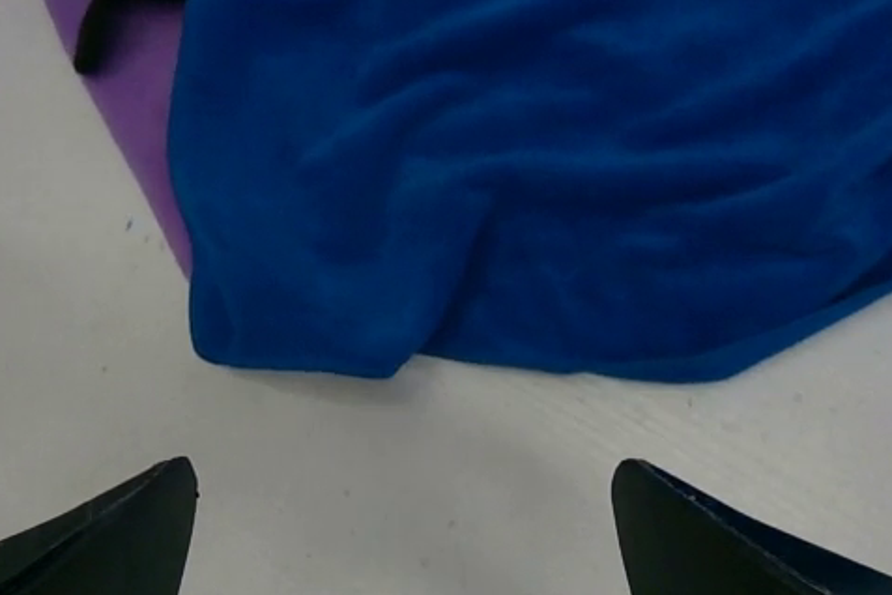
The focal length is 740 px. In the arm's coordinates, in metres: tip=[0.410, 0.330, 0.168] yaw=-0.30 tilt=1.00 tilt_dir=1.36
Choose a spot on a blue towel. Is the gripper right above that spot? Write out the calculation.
Blue towel: pixel (616, 152)
Where the gripper would land: (455, 476)
Offset right in the picture ≈ 0.063 m
Offset up in the picture ≈ 0.120 m
Picture right, in the arm's axes = (cos(yaw), sin(yaw)) = (cos(-0.30), sin(-0.30)) = (0.955, -0.296)
Picture up, in the arm's axes = (-sin(yaw), cos(yaw)) = (0.296, 0.955)
Move = offset right * picture right + offset up * picture up = 0.063 * (0.955, -0.296) + 0.120 * (0.296, 0.955) = (0.096, 0.096) m
Goal = tip + move = (0.410, 0.330) + (0.096, 0.096) = (0.506, 0.426) m
Length of the move = sqrt(0.096^2 + 0.096^2) = 0.136 m
Lined up (within 0.02 m)? 0.136 >= 0.02, so no
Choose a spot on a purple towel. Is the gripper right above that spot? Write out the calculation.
Purple towel: pixel (129, 88)
Where the gripper would land: (455, 476)
Offset right in the picture ≈ -0.136 m
Offset up in the picture ≈ 0.163 m
Picture right, in the arm's axes = (cos(yaw), sin(yaw)) = (cos(-0.30), sin(-0.30)) = (0.955, -0.296)
Picture up, in the arm's axes = (-sin(yaw), cos(yaw)) = (0.296, 0.955)
Move = offset right * picture right + offset up * picture up = -0.136 * (0.955, -0.296) + 0.163 * (0.296, 0.955) = (-0.082, 0.196) m
Goal = tip + move = (0.410, 0.330) + (-0.082, 0.196) = (0.328, 0.526) m
Length of the move = sqrt((-0.082)^2 + 0.196^2) = 0.212 m
Lined up (within 0.02 m)? 0.212 >= 0.02, so no
